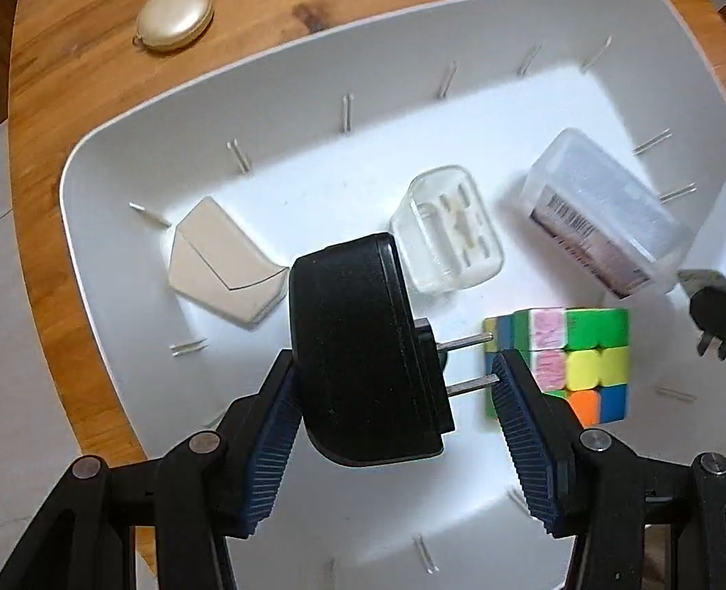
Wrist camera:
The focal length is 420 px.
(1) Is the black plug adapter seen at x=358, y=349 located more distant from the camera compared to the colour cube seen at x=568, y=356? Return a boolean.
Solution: false
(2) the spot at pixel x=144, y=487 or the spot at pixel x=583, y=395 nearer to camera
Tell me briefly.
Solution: It looks like the spot at pixel x=144, y=487 is nearer.
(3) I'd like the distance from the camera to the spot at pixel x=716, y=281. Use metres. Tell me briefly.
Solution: Approximately 0.104 meters.
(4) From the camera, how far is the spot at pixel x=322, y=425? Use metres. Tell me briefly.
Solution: I'd say 0.100 meters.
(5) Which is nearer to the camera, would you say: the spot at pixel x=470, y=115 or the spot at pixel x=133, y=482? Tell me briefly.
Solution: The spot at pixel x=133, y=482, I think.
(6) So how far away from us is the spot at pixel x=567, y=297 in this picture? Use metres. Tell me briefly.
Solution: It's about 0.215 meters away.
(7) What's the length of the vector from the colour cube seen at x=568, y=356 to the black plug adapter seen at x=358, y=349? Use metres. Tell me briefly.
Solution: roughly 0.108 meters
